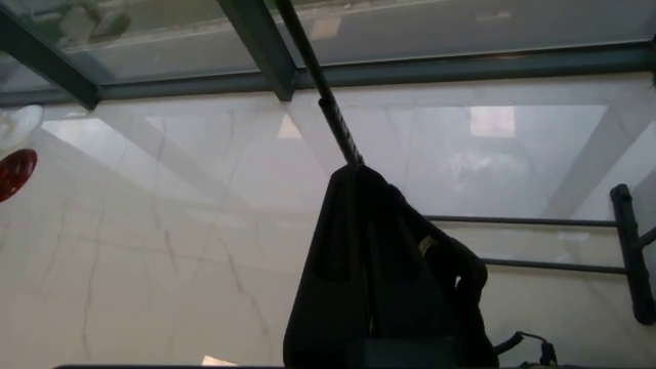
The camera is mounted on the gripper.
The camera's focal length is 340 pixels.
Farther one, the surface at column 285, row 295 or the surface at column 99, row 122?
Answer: The surface at column 99, row 122
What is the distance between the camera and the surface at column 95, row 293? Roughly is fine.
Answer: About 1.5 m
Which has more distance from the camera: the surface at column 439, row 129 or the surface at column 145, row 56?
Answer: The surface at column 145, row 56
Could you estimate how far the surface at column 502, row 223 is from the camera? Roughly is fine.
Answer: About 1.1 m
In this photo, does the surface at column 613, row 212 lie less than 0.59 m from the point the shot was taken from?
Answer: No
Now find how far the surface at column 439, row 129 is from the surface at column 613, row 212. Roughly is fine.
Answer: About 0.6 m
